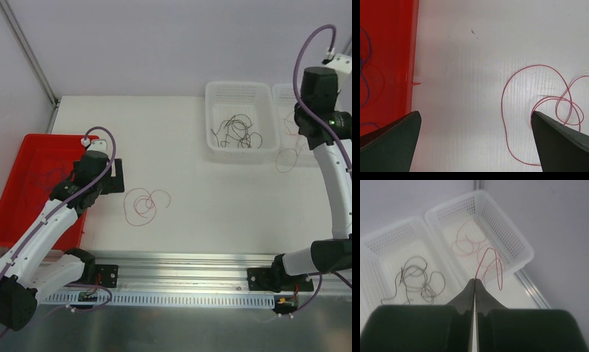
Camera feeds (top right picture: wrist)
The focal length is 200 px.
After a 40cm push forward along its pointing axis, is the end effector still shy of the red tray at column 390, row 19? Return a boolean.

false

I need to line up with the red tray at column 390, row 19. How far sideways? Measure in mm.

119mm to the left

